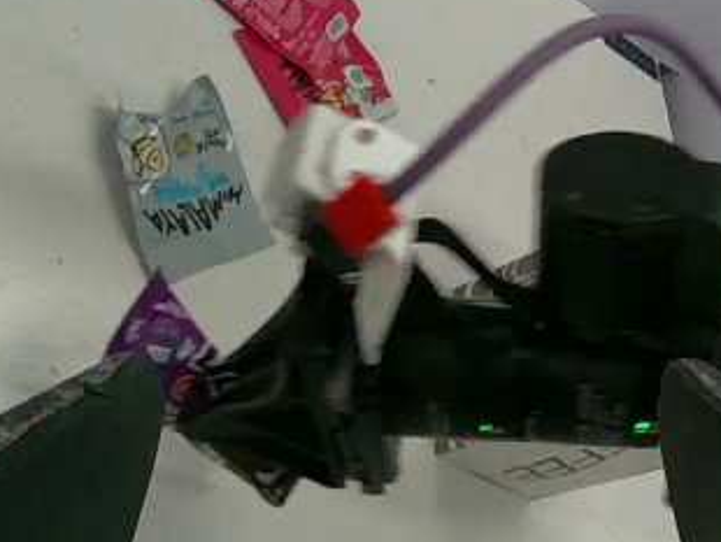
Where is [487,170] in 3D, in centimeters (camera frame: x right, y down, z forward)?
(10.2, -8.0, 72.6)

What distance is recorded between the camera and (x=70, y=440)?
119 millimetres

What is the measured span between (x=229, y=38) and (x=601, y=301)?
366 mm

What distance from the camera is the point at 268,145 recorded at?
0.58 metres

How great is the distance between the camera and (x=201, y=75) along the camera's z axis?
56.0cm

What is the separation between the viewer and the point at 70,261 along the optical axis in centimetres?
46.0

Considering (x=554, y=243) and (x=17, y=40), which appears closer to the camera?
(x=554, y=243)

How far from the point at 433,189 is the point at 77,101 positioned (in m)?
0.27

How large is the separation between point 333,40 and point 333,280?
1.138ft

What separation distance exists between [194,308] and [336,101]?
0.19m

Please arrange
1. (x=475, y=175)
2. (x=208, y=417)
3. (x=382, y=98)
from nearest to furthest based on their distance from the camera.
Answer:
1. (x=208, y=417)
2. (x=382, y=98)
3. (x=475, y=175)

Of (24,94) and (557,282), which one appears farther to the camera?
(24,94)

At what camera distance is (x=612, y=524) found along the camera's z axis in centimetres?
67.1

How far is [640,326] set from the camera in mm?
303

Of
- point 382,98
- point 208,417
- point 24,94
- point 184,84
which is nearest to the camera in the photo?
point 208,417

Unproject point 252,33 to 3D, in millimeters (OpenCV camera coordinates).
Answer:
(-69, -153, 599)

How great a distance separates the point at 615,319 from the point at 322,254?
0.329ft

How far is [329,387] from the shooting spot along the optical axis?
0.33m

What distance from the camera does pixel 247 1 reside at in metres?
0.60

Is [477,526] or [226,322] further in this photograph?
[477,526]

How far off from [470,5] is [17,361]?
1.725 ft

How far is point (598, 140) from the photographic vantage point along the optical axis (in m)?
0.31

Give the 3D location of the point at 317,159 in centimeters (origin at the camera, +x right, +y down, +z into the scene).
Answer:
(-1.3, -3.5, 28.8)
